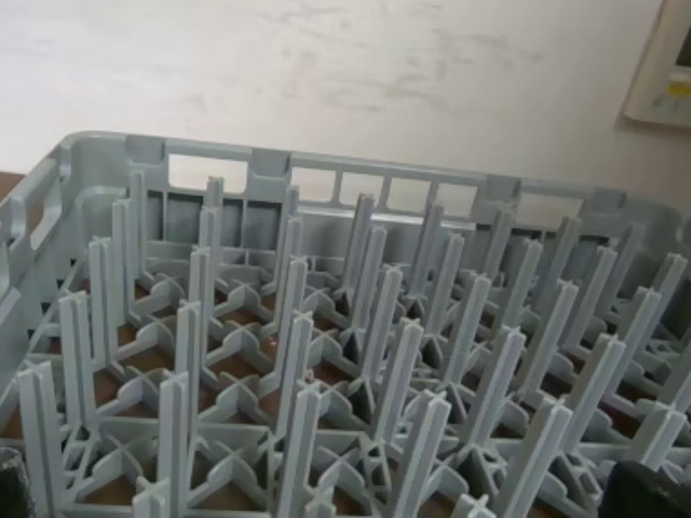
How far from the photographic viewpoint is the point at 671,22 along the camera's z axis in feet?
1.891

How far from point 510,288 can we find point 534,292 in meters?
0.066

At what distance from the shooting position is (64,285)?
38.9cm

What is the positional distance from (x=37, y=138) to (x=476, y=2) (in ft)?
1.464

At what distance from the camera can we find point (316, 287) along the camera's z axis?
1.513 feet

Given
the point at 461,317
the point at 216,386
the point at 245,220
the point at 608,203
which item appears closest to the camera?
the point at 216,386

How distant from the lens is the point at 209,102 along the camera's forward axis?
574 mm

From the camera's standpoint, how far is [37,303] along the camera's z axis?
342 millimetres

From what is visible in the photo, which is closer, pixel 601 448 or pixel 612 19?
pixel 601 448

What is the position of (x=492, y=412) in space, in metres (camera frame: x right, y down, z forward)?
(0.080, 0.084, 0.326)

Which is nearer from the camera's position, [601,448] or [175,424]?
[175,424]

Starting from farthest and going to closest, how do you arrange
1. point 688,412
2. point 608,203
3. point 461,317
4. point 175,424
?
point 608,203 > point 688,412 > point 461,317 > point 175,424

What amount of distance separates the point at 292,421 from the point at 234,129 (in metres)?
0.408

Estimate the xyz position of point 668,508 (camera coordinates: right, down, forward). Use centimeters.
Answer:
(4.3, 3.3, 8.0)

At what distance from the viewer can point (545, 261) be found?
505mm

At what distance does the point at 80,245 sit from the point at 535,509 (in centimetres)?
34.4

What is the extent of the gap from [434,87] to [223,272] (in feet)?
0.941

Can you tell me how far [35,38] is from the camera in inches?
21.05

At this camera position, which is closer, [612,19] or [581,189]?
[581,189]

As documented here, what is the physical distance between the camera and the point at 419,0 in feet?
1.804

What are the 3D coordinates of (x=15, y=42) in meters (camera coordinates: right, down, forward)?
(-0.310, -0.203, 0.535)

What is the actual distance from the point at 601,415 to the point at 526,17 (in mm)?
378

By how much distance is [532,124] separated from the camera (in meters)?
0.612
